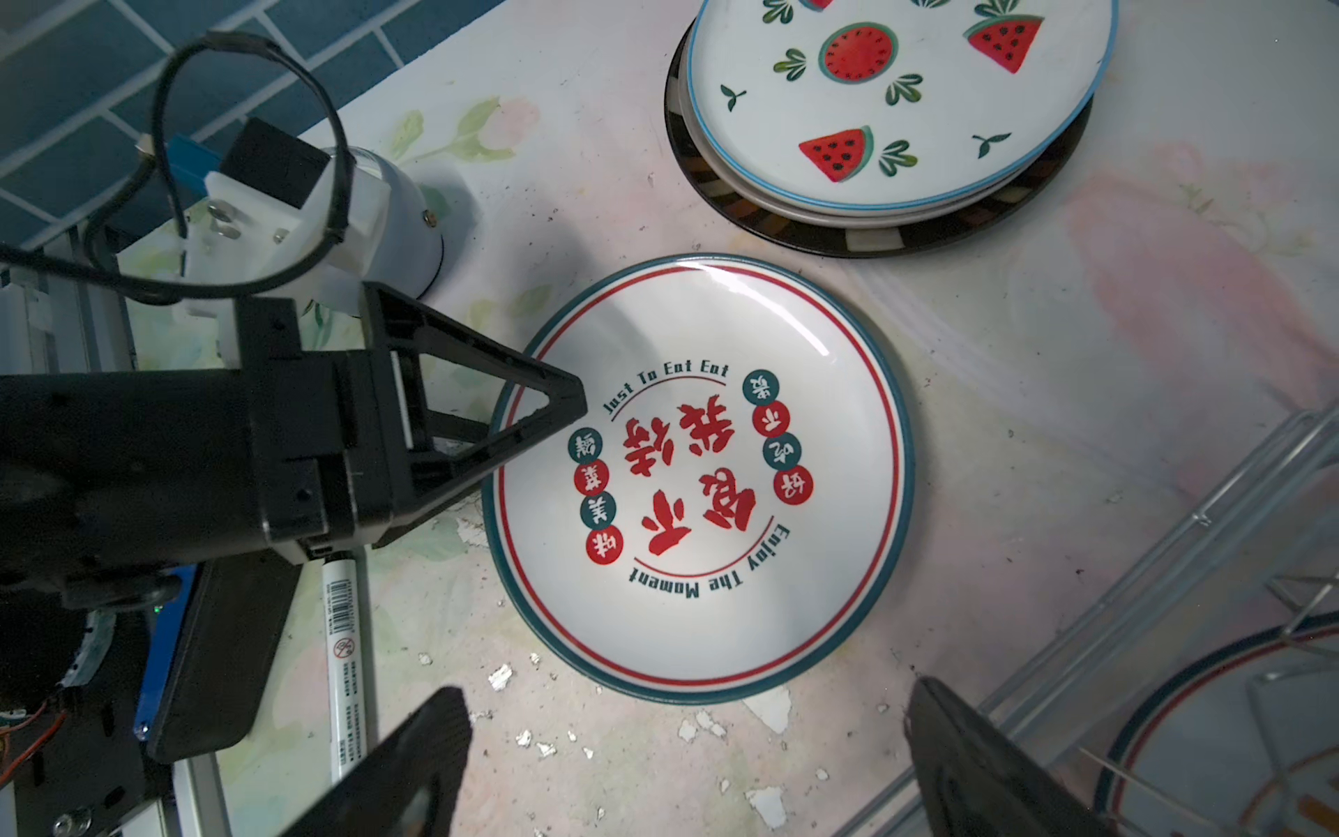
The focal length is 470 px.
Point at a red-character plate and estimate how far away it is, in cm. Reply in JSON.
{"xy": [699, 527], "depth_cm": 22.2}
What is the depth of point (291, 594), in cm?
25.3
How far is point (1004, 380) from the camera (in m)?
0.231
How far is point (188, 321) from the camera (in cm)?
32.3
